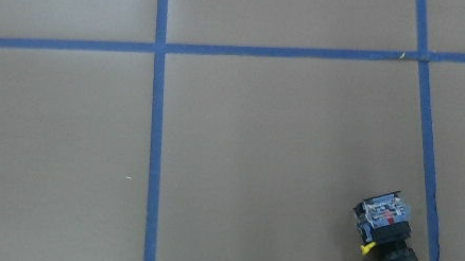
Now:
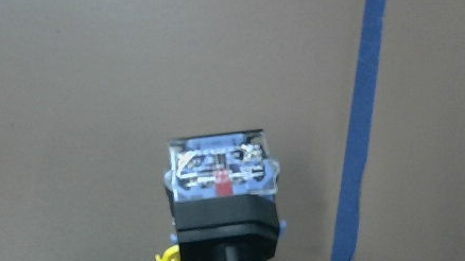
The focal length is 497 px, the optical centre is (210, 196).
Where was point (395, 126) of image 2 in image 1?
[448, 172]
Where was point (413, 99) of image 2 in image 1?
[454, 157]
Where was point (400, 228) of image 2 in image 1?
[459, 223]
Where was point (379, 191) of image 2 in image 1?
[446, 206]
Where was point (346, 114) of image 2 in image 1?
[423, 169]
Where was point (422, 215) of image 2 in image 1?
out of view
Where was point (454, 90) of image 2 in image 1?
out of view
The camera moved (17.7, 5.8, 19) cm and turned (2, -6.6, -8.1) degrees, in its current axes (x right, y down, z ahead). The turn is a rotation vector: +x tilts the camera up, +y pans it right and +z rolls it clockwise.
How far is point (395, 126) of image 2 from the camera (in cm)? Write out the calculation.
In image 1: (448, 172)
Lens distortion: small
Without the rotation = (448, 172) rotated by (-2, 6.6, 8.1) degrees = (523, 229)
Shift in x = 523 - 395 = 128 px
Pixels from centre = 523 - 210 = 313 px
Depth = (focal length * move right - pixels from centre * move ahead) / shift = (497 * 17.7 - 313 * 19) / 128 = (8796.9 - 5947) / 128 = 2849.9 / 128 = 22.3 cm
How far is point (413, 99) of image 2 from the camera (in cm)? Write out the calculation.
In image 1: (454, 157)
Lens distortion: small
Without the rotation = (454, 157) rotated by (-2, 6.6, 8.1) degrees = (531, 214)
Shift in x = 531 - 413 = 118 px
Pixels from centre = 531 - 210 = 321 px
Depth = (focal length * move right - pixels from centre * move ahead) / shift = (497 * 17.7 - 321 * 19) / 118 = (8796.9 - 6099) / 118 = 2697.9 / 118 = 22.9 cm
